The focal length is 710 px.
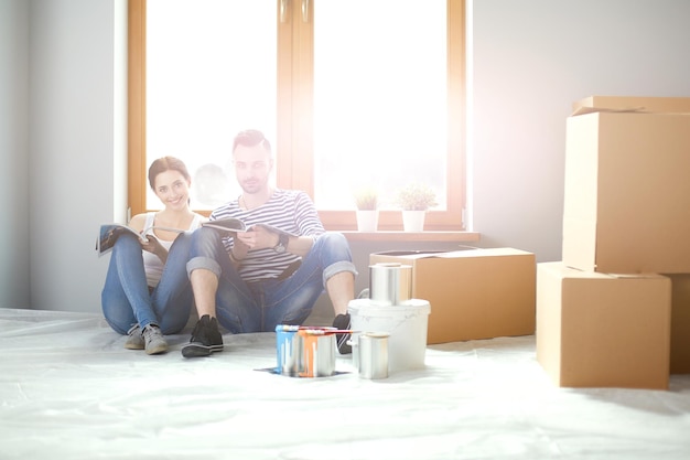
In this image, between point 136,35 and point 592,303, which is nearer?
point 592,303

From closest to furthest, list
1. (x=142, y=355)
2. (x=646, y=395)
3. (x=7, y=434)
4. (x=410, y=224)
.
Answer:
1. (x=7, y=434)
2. (x=646, y=395)
3. (x=142, y=355)
4. (x=410, y=224)

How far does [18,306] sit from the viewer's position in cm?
300

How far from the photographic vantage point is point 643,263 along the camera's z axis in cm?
174

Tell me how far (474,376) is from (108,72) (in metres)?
1.99

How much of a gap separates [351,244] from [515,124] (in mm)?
818

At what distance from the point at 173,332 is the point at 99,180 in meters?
0.83

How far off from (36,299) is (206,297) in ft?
3.98

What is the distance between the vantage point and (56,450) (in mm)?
1228

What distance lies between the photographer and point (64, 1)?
2.96m

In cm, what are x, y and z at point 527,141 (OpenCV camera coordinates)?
(73, -35, 285)

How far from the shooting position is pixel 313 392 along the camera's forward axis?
1.62m

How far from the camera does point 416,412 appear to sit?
1470 mm

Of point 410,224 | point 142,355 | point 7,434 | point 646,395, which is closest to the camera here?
point 7,434

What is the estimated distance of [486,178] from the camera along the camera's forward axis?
2.86 meters

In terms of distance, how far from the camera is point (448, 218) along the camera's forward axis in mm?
2998

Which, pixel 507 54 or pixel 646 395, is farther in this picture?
pixel 507 54

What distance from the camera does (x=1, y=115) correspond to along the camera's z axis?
2.85m

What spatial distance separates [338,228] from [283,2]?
3.18 feet

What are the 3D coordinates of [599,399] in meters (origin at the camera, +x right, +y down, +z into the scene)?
(0.56, 0.38, 1.58)

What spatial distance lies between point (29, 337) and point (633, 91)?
2402 millimetres

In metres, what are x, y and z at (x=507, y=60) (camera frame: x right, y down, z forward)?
(0.65, -0.68, 2.86)
